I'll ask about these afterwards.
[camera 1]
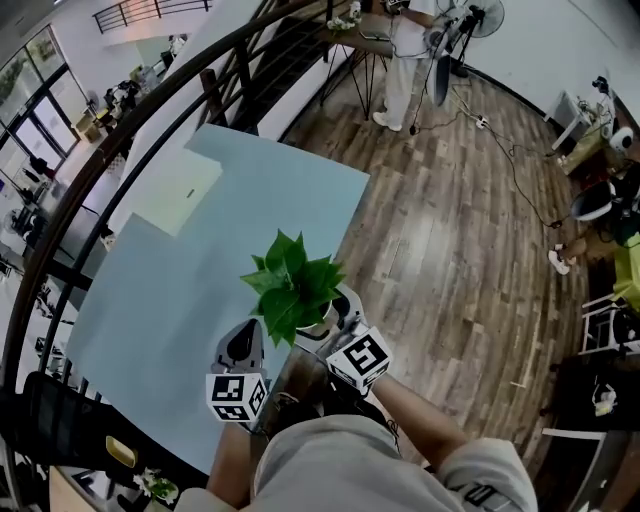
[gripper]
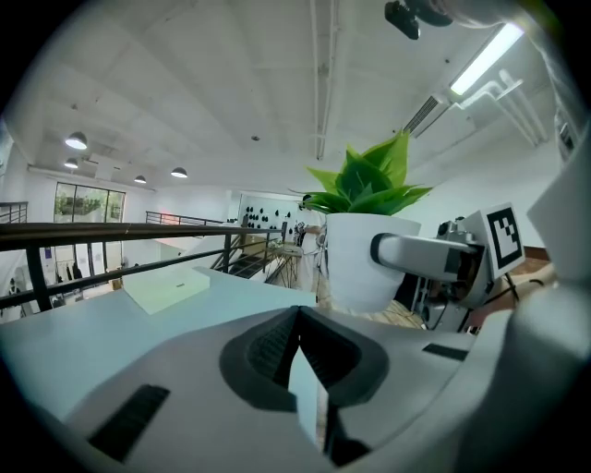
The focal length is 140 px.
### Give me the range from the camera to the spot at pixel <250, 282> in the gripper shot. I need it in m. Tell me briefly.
Roughly 0.77 metres.

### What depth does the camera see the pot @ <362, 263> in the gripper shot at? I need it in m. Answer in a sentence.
It's about 0.12 metres away.

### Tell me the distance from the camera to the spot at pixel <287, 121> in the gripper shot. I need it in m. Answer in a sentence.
The camera is 2.66 metres from the spot at pixel <287, 121> in the gripper shot.

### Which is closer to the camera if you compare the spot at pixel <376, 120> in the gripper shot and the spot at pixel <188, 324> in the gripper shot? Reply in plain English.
Going with the spot at pixel <188, 324> in the gripper shot.

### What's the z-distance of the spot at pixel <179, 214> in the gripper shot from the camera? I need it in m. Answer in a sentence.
It's about 4.64 metres away.

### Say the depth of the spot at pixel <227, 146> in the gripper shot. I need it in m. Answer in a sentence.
I'd say 3.80 metres.

